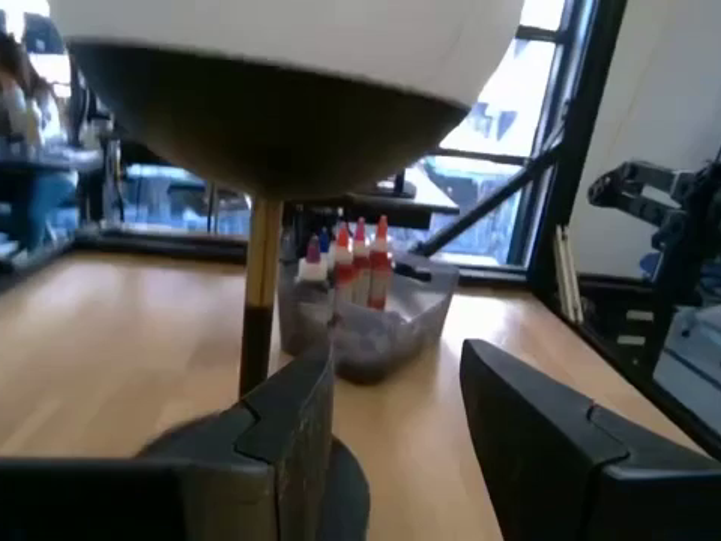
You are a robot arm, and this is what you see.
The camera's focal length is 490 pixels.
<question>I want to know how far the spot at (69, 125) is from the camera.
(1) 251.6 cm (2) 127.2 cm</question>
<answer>1</answer>
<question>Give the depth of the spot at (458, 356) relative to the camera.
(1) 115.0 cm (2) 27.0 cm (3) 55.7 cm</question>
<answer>3</answer>
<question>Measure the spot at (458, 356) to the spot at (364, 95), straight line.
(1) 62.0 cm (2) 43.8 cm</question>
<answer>2</answer>
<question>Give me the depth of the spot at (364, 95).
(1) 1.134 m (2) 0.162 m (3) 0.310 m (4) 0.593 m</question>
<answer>2</answer>
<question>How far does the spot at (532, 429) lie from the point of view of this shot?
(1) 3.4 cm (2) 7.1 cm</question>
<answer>2</answer>
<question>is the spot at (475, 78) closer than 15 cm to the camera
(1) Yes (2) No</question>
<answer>2</answer>
